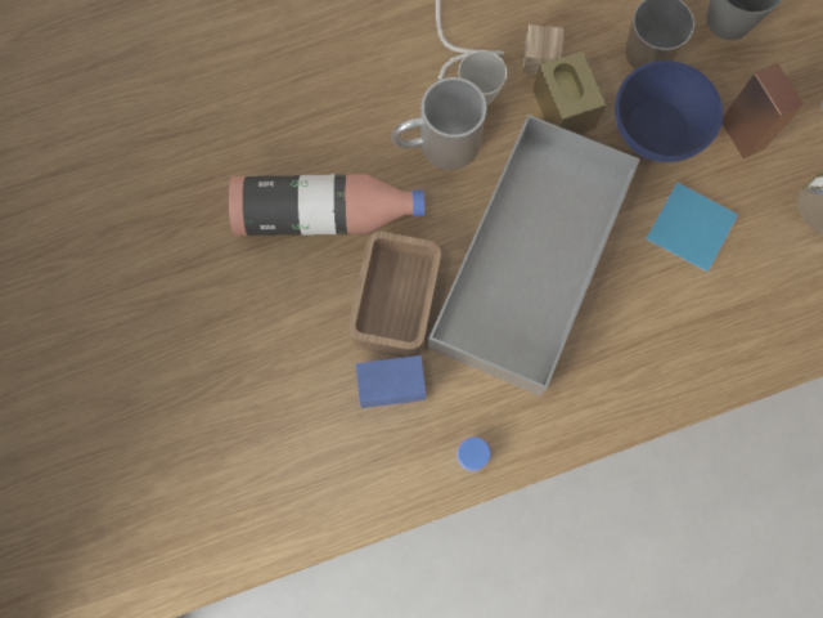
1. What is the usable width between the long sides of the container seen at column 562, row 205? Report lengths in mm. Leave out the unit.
132
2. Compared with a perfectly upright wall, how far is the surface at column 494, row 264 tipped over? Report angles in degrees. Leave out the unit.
90
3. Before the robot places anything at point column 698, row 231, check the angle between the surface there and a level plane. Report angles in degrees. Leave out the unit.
0
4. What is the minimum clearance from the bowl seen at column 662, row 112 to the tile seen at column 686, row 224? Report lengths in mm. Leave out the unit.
28
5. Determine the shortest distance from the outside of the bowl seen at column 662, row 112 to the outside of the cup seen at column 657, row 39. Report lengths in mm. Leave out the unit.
9
